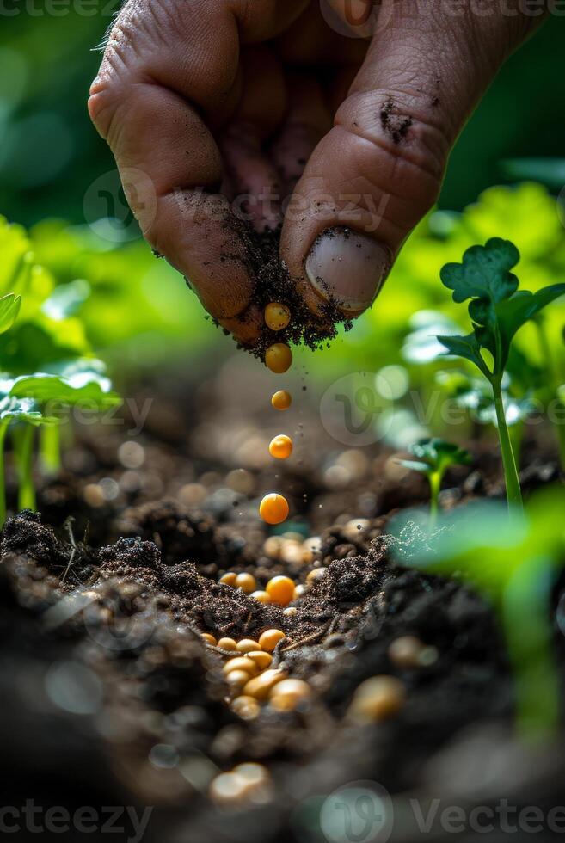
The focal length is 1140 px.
> Tell me the distance from the viewpoint to the seed on soil located at (x=377, y=698). Report lengths in m. Roughly is fine.
0.18 m
> Give me the depth of the plant stem located at (x=506, y=447). Report lengths in m. Roughly is fine.
0.22 m
> How much distance separates the camera from the point at (x=322, y=39) (m)? Roughly is fine.
0.28 m
> Compare the depth of the point at (x=406, y=275) and the point at (x=239, y=553); which is closer to the camera?
The point at (x=239, y=553)
> distance from camera to the point at (x=248, y=189) (m)? Roughly is fine.
0.26 m
> Distance between the seed on soil located at (x=377, y=698) and the plant stem located at (x=506, y=447) please
Report lengths in m. Roughly is fine.
0.06 m
